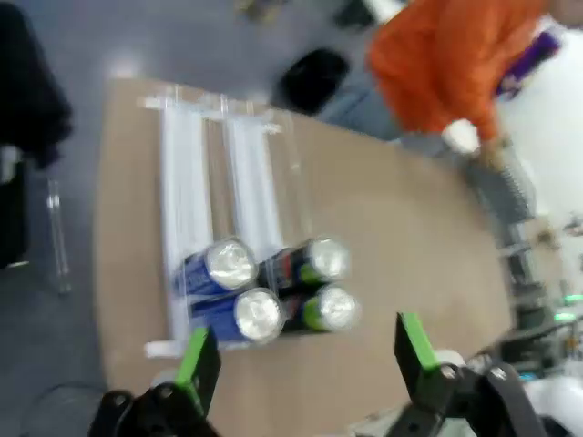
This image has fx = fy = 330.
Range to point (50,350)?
about 93.5 cm

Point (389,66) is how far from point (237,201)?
about 58.8 cm

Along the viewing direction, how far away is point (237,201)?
about 49.6 cm

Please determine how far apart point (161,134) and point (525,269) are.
about 335.6 cm

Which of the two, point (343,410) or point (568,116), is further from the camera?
point (568,116)

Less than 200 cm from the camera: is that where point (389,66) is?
yes

